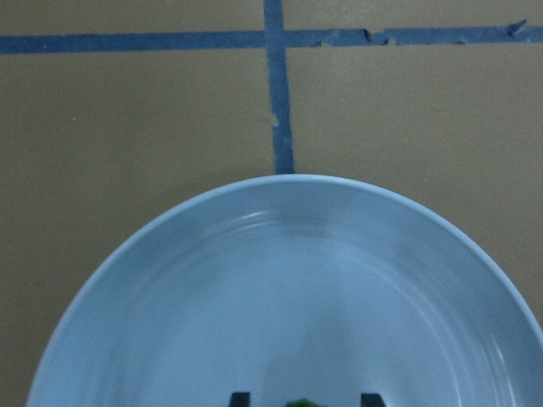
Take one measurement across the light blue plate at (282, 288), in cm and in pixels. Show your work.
Physical size ≈ 16.7 cm
Edges: (81, 291), (516, 291)
Size in pixels = 516 - 81 = 435 px
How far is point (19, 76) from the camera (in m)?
0.187
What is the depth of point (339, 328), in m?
0.170
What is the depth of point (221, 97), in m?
0.191
